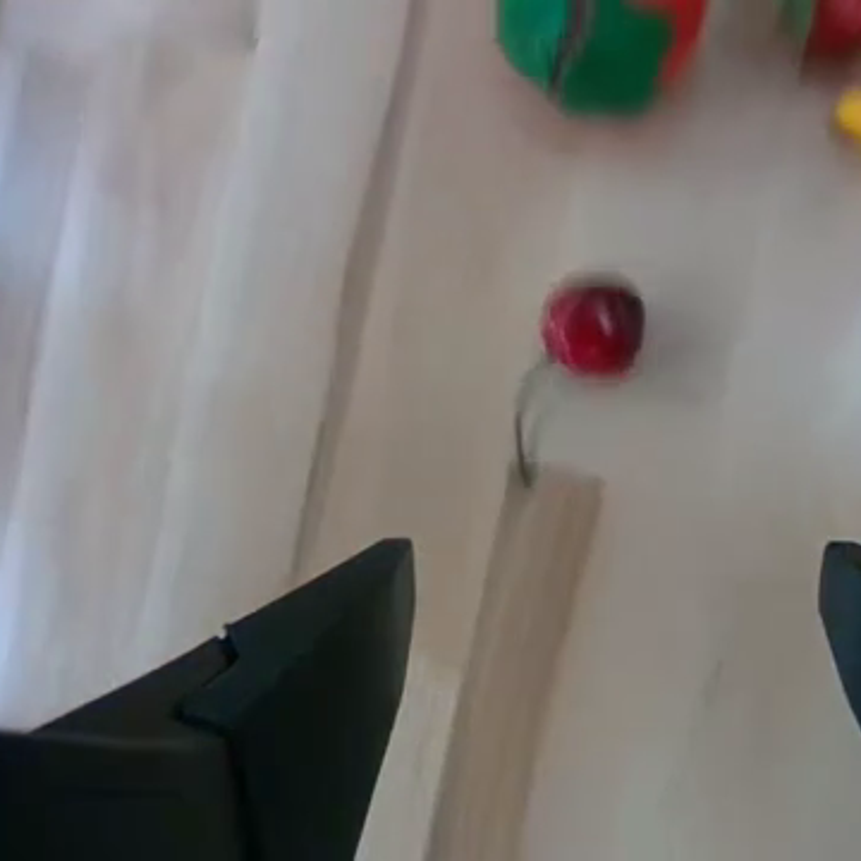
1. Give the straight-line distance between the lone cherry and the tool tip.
6.7 cm.
